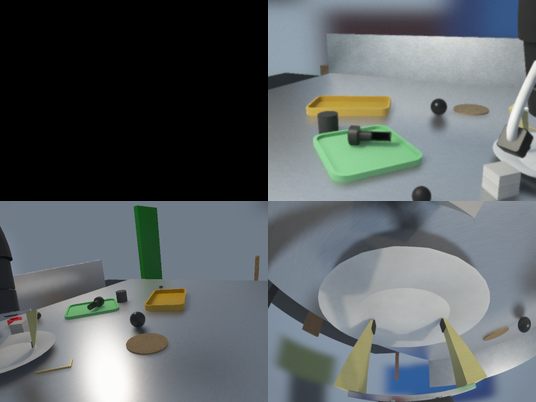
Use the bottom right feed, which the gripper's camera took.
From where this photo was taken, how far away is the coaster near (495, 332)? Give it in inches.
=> 8.8 in.
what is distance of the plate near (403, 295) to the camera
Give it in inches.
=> 4.1 in.
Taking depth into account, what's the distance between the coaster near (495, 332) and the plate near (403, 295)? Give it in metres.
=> 0.298 m.
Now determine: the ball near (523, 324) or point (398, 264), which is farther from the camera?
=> The ball near (523, 324).
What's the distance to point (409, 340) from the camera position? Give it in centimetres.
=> 19.9 cm.
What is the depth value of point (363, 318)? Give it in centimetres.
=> 14.2 cm.
